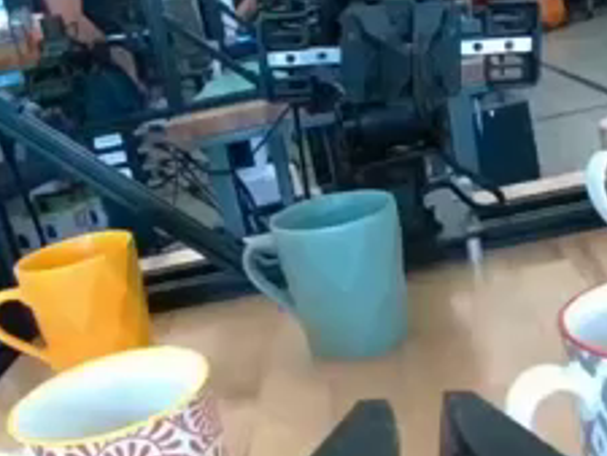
Work out how far the surface at (238, 322) is from the camera's viewpoint. (Unit: millimetres) A rough figure will do. -> about 710 mm
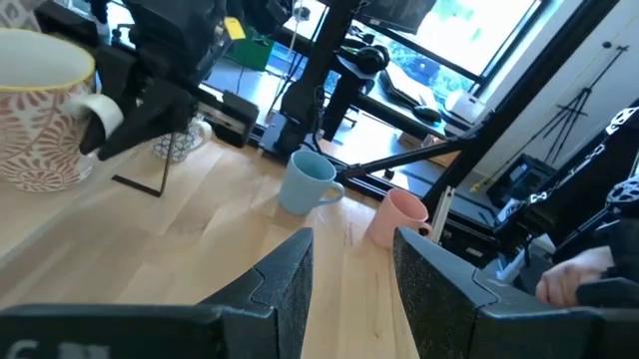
Work out how far the surface at (529, 118) is from the camera's viewpoint. (Unit: millimetres) A rough figure will do. -> about 3335 mm
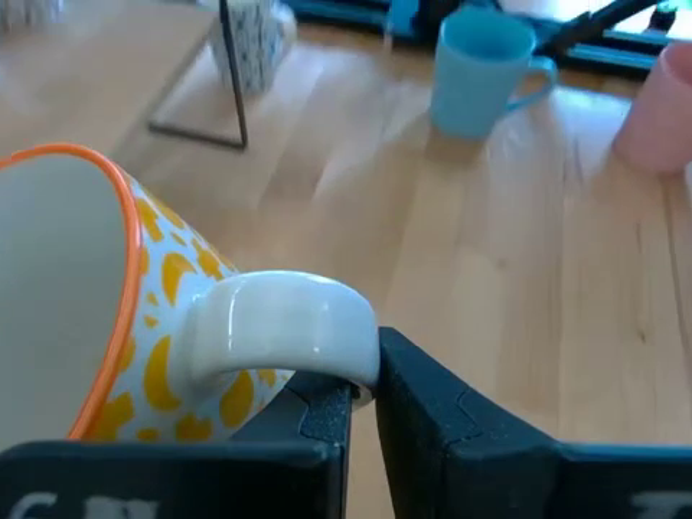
Work out how far the surface at (593, 116) is from the camera's viewpoint. (Unit: millimetres) A rough figure will do. -> about 548 mm
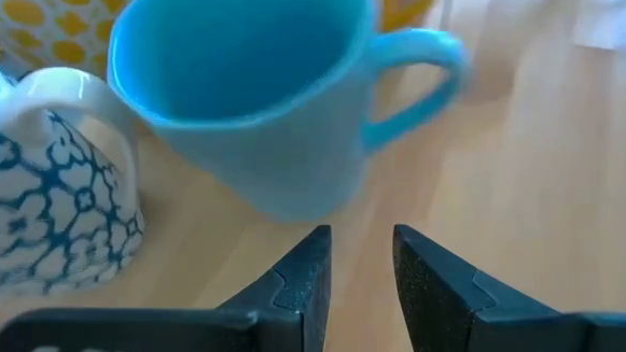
Work out how far the surface at (393, 193) is from the camera's viewpoint. (Unit: millimetres) A rough figure will do. -> about 339 mm
